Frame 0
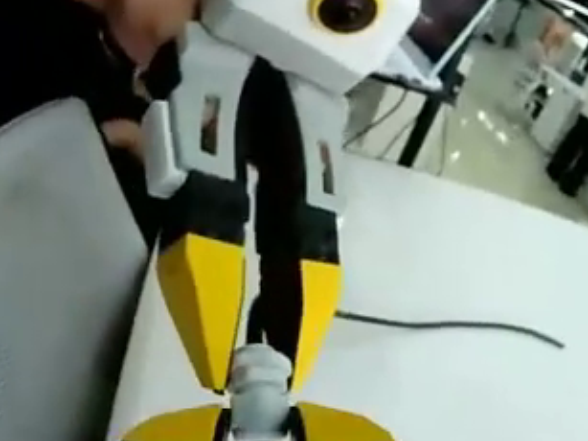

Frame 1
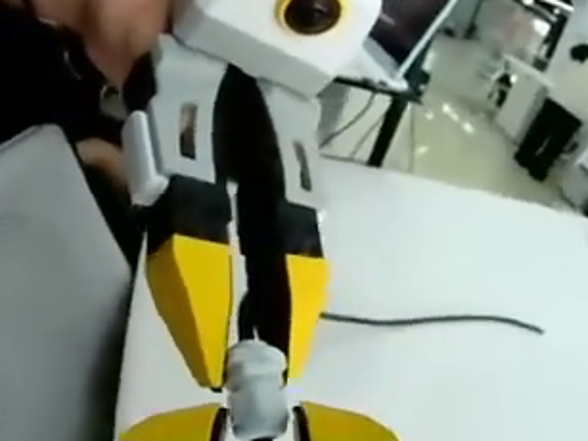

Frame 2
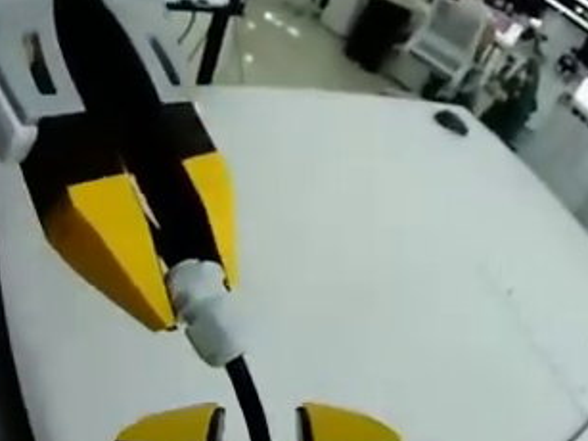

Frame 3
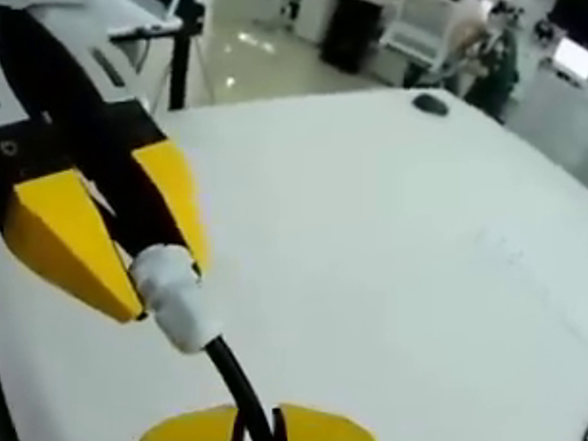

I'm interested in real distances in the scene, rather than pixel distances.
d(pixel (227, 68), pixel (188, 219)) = 3.183 m
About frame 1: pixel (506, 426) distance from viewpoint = 0.339 m
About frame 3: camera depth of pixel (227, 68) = 3.027 m
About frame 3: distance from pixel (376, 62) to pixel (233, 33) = 1.514 m
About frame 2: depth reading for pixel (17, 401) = 0.225 m
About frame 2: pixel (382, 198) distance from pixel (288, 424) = 0.372 m
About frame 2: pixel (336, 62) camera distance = 3.428 m
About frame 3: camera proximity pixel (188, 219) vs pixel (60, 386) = Pixel (188, 219)
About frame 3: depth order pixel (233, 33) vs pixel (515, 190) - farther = Pixel (233, 33)
